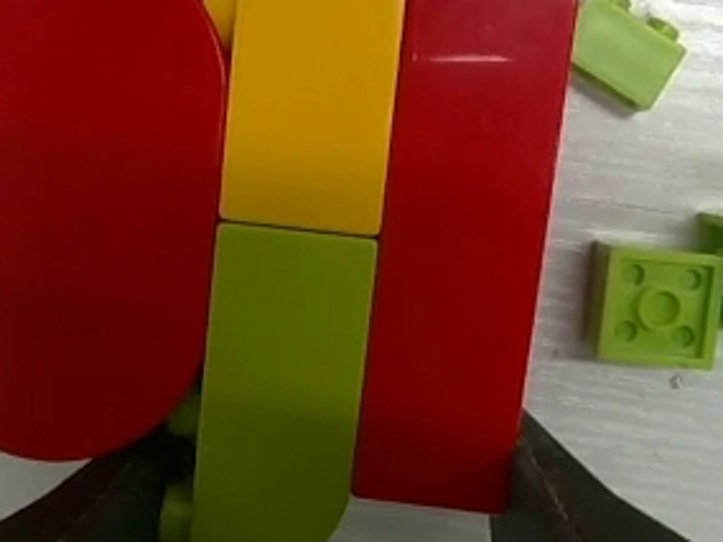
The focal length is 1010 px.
Need the farther of the spot at pixel [441, 339] and the spot at pixel [612, 85] from the camera. -> The spot at pixel [612, 85]
Looking at this photo, what's the depth of the spot at pixel [113, 136]? -> Around 11.6 centimeters
What's the range from the camera to the spot at pixel [398, 75]? -> Around 11.5 centimeters
What's the as-the-crow-flies distance from the spot at pixel [398, 75] to the spot at pixel [441, 339]? -> Around 3.1 centimeters
Give the depth of the spot at pixel [510, 26] relative to the camera. -> Around 11.4 centimeters
Distance from camera to the spot at pixel [123, 388]: does it exceed 7 centimeters? -> Yes
